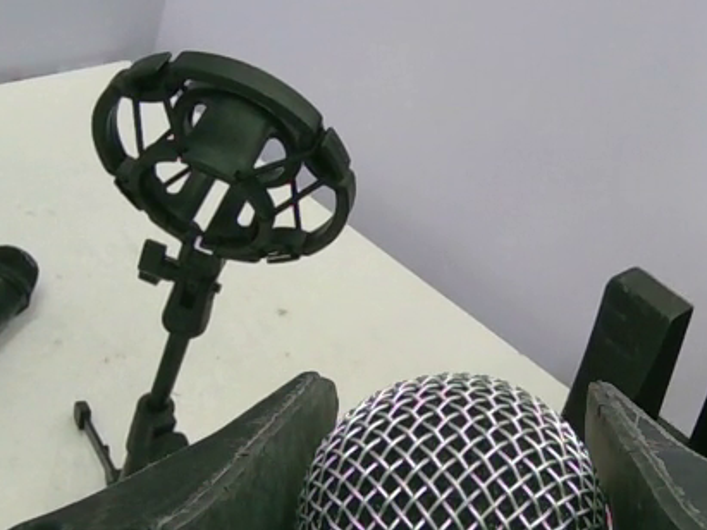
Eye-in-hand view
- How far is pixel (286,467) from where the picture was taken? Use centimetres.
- ~12 centimetres
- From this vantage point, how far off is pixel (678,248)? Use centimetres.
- ~74 centimetres
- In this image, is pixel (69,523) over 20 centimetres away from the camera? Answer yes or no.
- no
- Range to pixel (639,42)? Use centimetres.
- ~69 centimetres
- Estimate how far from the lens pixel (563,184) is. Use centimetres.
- ~78 centimetres
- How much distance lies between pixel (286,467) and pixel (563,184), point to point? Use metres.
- ~0.72 metres
